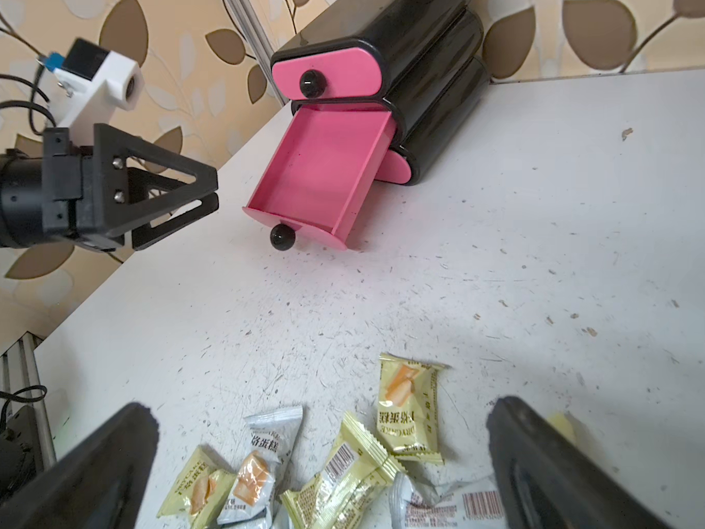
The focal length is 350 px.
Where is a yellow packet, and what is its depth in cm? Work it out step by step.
Pixel: (408, 379)
Edges: (377, 407), (437, 409)
Size in pixels = sqrt((437 - 377)^2 + (409 - 407)^2) = 60 px
Real size ≈ 4.4 cm
Distance = focal length * real size / size in pixels = 350 * 4.4 / 60 = 25.7 cm
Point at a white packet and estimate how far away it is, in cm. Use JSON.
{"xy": [274, 427], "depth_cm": 31.1}
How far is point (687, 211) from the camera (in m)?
0.278
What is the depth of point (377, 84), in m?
0.365
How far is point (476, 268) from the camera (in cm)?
32.9
